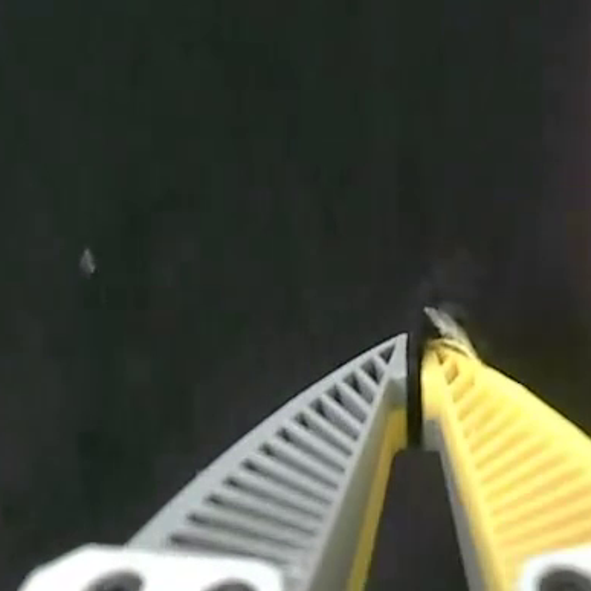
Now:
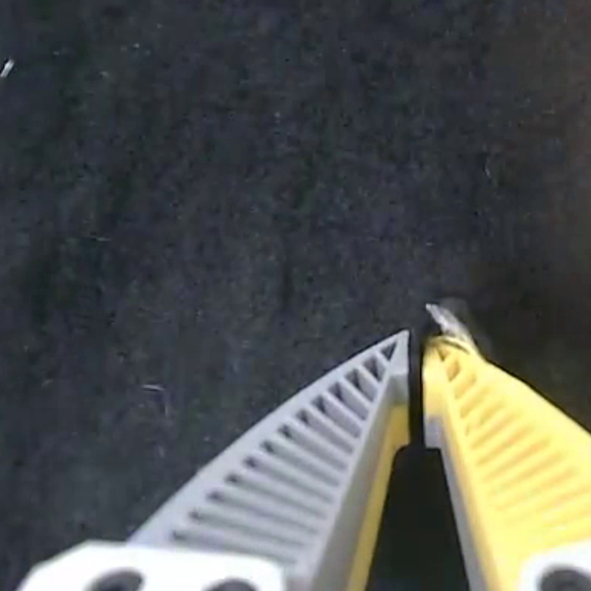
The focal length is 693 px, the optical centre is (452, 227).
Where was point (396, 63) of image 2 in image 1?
[421, 260]
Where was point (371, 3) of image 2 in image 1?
[401, 210]
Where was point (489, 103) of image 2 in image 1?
[501, 295]
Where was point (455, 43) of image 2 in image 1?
[472, 244]
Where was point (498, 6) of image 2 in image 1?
[508, 214]
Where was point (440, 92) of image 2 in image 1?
[459, 285]
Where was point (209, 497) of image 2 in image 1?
on the gripper
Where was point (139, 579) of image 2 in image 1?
on the gripper
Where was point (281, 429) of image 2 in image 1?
on the gripper
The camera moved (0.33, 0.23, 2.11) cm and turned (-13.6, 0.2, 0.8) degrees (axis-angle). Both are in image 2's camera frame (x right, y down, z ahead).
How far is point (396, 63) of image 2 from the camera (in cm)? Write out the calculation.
In image 1: (421, 260)
Lens distortion: small
Corrected for the turn = (421, 260) rotated by (13.6, -0.2, -0.8) degrees = (417, 94)
Shift in y = 94 − 63 = 31 px
Pixels from centre = 94 − 227 = -133 px
Depth = (focal length × move down − pixels from centre × move ahead) / shift = (693 × 0.23 − (-133) × 2.11) / 31 = (159.39 − (-280.63)) / 31 = 440.02 / 31 = 14.2 cm
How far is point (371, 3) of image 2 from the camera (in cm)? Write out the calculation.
In image 1: (401, 210)
Lens distortion: small
Corrected for the turn = (401, 210) rotated by (13.6, -0.2, -0.8) degrees = (395, 42)
Shift in y = 42 − 3 = 39 px
Pixels from centre = 42 − 227 = -185 px
Depth = (focal length × move down − pixels from centre × move ahead) / shift = (693 × 0.23 − (-185) × 2.11) / 39 = (159.39 − (-390.35)) / 39 = 549.74 / 39 = 14.1 cm
